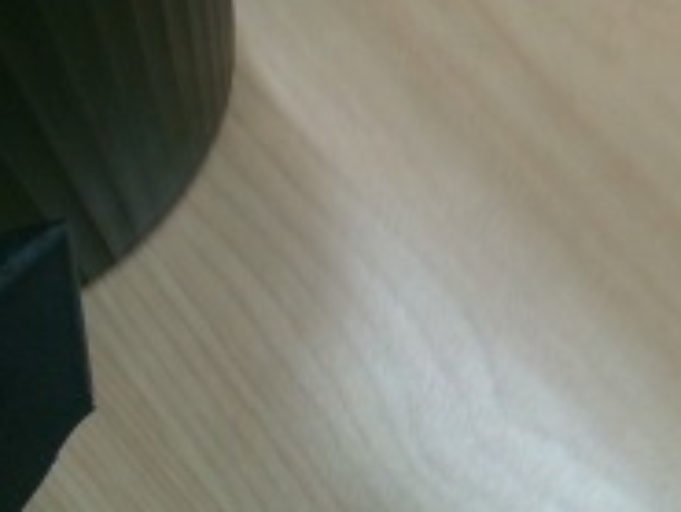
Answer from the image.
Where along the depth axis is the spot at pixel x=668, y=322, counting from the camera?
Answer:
That's 23.4 centimeters.
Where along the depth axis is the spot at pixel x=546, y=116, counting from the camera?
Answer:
That's 25.9 centimeters.
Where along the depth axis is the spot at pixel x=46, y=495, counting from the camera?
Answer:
That's 21.4 centimeters.
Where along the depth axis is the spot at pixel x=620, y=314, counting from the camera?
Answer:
That's 23.5 centimeters.
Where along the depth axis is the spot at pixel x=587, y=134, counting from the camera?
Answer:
That's 25.7 centimeters.
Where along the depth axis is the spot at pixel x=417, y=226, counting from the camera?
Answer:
That's 24.4 centimeters.
